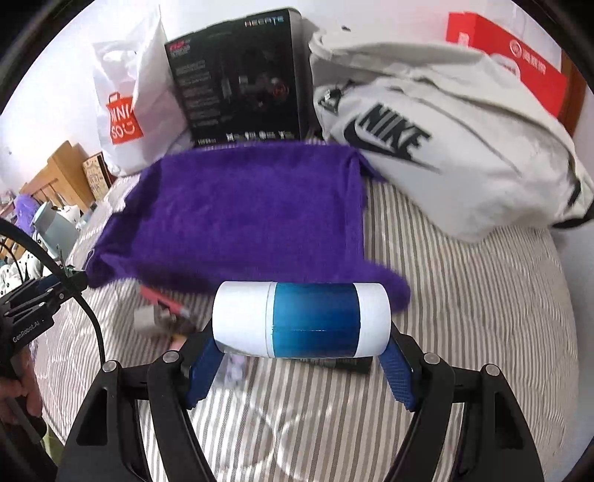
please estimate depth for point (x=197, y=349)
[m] 0.075
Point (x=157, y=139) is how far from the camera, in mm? 324
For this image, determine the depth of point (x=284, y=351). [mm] 87
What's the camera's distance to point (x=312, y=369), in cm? 17.4
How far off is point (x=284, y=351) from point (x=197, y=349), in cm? 3.5
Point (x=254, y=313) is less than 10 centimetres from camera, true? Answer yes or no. Yes.
